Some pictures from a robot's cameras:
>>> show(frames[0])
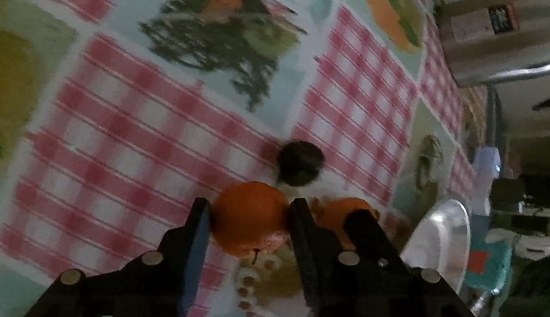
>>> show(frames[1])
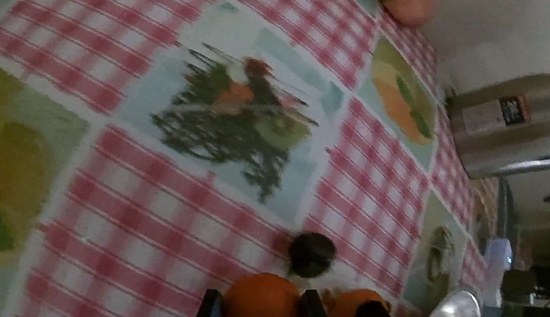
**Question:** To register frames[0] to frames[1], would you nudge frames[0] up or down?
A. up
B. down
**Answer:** B.

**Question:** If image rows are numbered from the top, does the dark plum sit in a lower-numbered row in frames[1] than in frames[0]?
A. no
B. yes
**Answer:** A.

